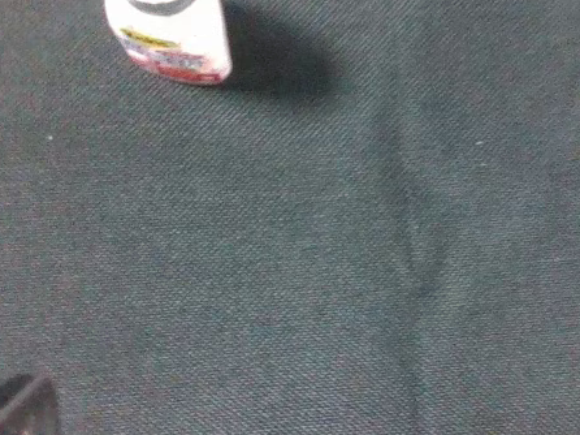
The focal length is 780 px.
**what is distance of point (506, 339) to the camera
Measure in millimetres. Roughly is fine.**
About 316 millimetres from the camera.

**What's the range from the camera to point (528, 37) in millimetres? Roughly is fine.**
330 millimetres from the camera.

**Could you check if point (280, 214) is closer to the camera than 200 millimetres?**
no

